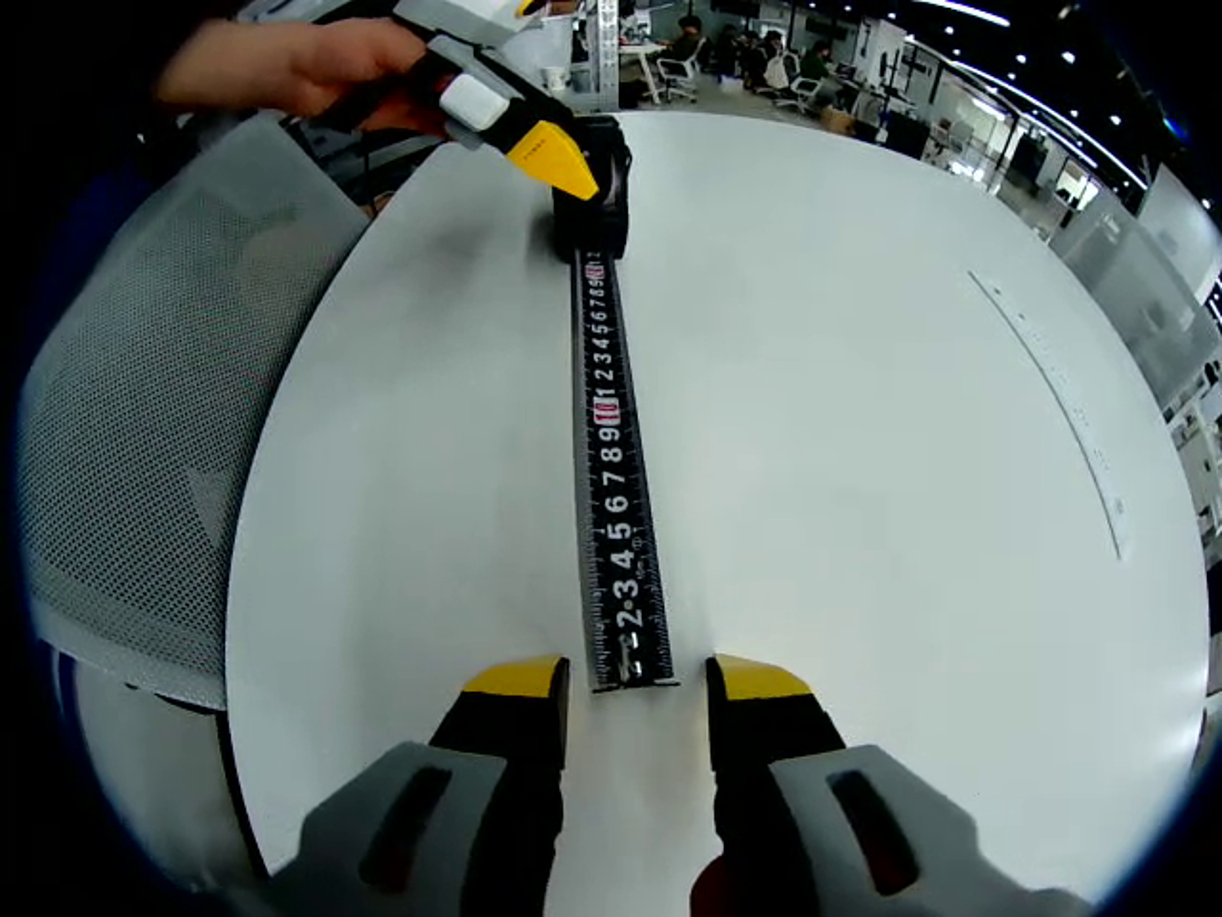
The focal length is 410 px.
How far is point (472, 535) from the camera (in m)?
0.150
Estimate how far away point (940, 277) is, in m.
0.241
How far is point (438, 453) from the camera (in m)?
0.167
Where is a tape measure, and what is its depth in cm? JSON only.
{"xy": [621, 577], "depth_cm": 12.6}
